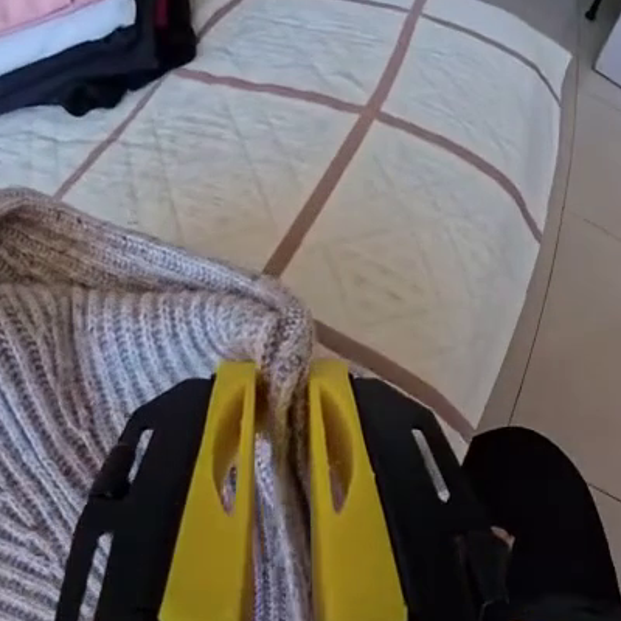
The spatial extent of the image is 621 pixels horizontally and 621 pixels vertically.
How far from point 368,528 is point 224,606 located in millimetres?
30

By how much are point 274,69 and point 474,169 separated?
20.7cm

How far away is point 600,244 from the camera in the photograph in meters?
1.125

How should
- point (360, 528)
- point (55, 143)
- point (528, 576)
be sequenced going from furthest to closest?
point (55, 143) → point (528, 576) → point (360, 528)

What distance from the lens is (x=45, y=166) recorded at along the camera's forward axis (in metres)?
0.351

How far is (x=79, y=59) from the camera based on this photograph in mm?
345

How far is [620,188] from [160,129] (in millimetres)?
1464

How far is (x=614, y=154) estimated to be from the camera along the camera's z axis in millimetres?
1291

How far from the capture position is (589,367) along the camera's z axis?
3.201 feet

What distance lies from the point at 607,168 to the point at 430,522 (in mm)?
1627

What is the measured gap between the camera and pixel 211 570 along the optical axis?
0.063 m

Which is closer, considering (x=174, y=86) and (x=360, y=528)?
(x=360, y=528)

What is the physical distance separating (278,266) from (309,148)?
4.38 inches

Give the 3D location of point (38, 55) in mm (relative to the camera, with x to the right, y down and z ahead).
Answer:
(-252, -257, 333)

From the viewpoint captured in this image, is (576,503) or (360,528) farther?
(576,503)

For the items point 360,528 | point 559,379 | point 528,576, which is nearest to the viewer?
point 360,528

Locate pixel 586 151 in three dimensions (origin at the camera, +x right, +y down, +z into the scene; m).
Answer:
(0.931, -0.557, 1.279)

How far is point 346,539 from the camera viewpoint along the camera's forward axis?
71mm

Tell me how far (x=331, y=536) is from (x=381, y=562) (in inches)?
0.41

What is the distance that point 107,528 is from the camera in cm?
6.7

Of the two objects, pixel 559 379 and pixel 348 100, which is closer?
pixel 348 100

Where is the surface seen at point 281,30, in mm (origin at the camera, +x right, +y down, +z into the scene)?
(-24, -302, 420)

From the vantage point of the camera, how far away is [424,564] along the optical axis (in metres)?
0.066
